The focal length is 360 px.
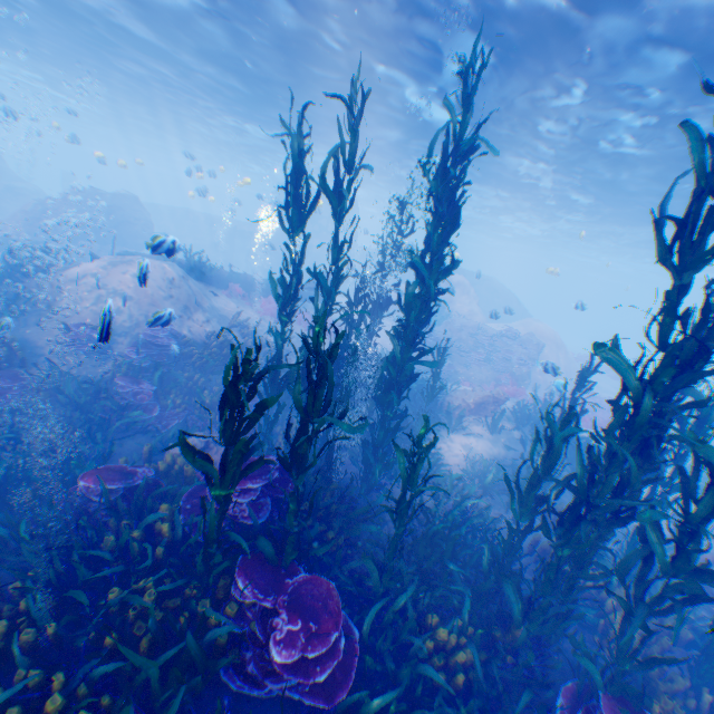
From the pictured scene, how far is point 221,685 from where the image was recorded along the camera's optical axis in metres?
4.18

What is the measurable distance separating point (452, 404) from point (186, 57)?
2046 centimetres

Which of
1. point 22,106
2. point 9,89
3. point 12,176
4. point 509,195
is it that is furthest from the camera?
point 22,106

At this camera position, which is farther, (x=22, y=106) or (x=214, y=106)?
(x=22, y=106)

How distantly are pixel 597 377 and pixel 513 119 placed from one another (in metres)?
22.7

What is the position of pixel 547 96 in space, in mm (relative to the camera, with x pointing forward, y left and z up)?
(13016, -6935, 9497)

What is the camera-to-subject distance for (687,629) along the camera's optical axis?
282 inches

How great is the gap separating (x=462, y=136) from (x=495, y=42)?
800 cm

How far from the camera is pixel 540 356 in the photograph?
78.8 ft

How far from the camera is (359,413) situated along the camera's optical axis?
442 inches

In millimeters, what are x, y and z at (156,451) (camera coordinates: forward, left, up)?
(8750, 4908, -2311)

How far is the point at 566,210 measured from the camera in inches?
1115

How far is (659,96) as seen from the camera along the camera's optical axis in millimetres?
11445

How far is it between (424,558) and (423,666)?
2090 mm

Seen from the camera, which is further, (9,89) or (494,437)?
(9,89)

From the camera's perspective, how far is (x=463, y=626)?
18.4 ft

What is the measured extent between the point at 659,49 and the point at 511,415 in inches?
451

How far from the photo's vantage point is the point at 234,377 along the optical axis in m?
3.82

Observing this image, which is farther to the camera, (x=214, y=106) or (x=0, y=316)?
(x=214, y=106)

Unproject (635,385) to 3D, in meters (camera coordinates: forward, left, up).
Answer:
(4.41, -3.44, -0.35)

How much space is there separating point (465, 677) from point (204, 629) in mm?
3866

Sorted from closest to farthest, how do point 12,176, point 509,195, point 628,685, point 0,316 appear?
1. point 628,685
2. point 0,316
3. point 509,195
4. point 12,176

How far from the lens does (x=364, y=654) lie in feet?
15.9
